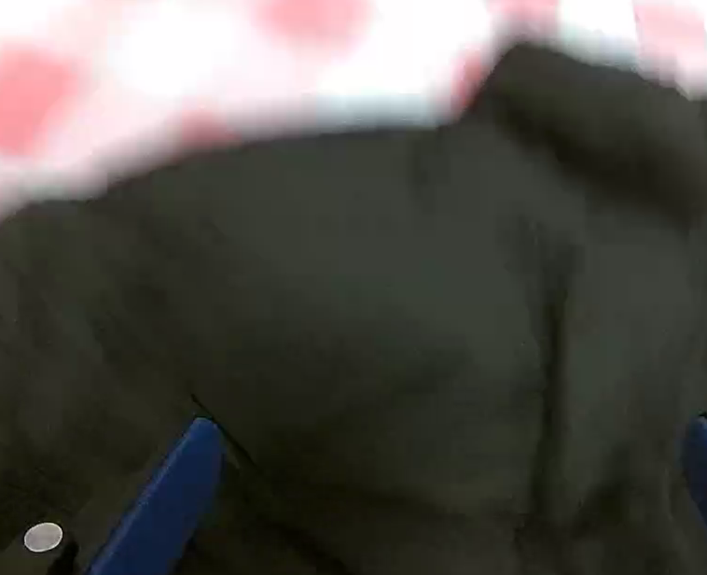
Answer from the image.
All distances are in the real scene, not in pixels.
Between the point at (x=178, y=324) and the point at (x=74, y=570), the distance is 9 cm.
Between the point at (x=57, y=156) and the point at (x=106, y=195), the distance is 7 cm.
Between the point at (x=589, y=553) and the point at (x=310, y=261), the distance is 11 cm.
